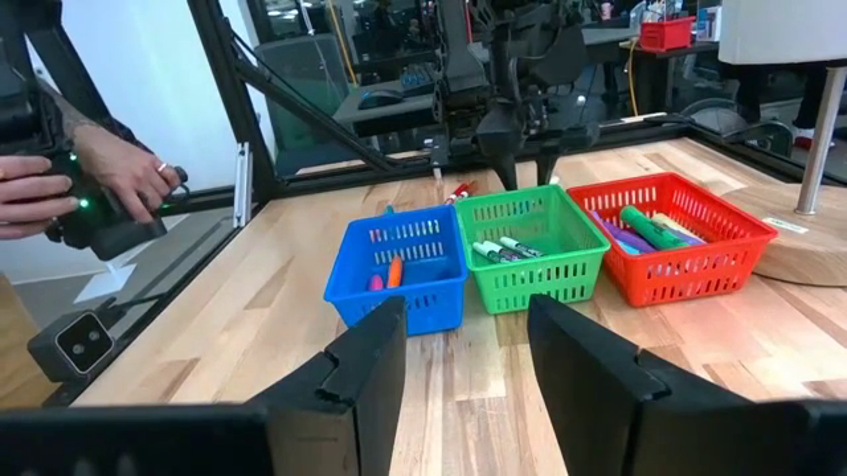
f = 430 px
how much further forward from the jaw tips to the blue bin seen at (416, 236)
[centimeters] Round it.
34 centimeters more.

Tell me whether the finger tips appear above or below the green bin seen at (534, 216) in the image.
In the image, the finger tips are below the green bin seen at (534, 216).

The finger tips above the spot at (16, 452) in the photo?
Yes.

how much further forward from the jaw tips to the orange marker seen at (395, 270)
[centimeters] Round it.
30 centimeters more.

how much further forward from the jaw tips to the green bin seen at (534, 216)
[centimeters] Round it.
33 centimeters more.

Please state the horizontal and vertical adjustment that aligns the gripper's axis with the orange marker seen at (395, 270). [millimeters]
Move 42 millimeters to the left and 126 millimeters down.

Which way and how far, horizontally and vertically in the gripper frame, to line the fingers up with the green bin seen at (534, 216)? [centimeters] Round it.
The alignment correction needed for the green bin seen at (534, 216) in gripper coordinates is 10 centimeters to the right and 8 centimeters down.

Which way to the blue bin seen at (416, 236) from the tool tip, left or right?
Looks like left.

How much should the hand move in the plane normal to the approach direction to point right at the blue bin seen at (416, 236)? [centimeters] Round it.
The in-plane displacement from the gripper axis to the blue bin seen at (416, 236) amounts to 2 centimeters to the left and 10 centimeters down.

